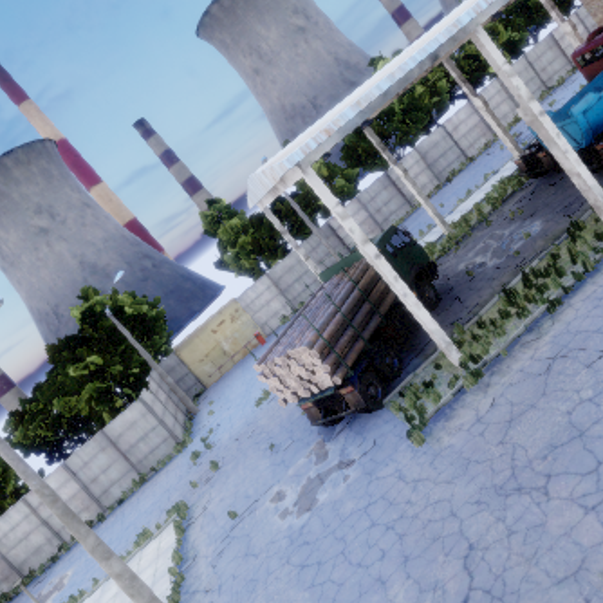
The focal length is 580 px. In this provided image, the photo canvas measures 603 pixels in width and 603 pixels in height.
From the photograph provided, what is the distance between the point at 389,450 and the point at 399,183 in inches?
1210

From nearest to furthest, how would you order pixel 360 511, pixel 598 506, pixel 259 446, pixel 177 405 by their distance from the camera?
pixel 598 506 → pixel 360 511 → pixel 259 446 → pixel 177 405

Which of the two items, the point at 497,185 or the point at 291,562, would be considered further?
the point at 497,185

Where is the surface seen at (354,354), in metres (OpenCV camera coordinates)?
(1.77, 1.68, 19.28)

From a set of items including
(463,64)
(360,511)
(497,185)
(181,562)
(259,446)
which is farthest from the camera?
(463,64)

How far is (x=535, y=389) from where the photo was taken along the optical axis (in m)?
14.4

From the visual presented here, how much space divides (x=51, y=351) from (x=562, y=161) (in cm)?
3339

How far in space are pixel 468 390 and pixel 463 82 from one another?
20.8 meters

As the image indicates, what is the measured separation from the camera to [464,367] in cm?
1779

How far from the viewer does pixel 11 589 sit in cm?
3385

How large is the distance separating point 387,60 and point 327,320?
115ft

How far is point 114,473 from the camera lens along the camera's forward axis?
113ft

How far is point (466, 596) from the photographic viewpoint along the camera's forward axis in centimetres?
1084

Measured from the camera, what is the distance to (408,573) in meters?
12.4

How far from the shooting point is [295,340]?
64.5ft

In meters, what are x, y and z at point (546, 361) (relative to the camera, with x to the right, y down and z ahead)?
(6.27, 1.48, 14.93)

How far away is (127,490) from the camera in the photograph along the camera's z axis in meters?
34.4

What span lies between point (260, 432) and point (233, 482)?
10.5ft

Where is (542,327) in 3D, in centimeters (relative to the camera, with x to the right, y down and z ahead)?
(684, 68, 1646)

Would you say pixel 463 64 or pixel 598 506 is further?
pixel 463 64

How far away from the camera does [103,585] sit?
24567mm

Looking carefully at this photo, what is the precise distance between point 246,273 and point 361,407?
1299 inches

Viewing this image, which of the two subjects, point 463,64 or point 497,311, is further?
point 463,64
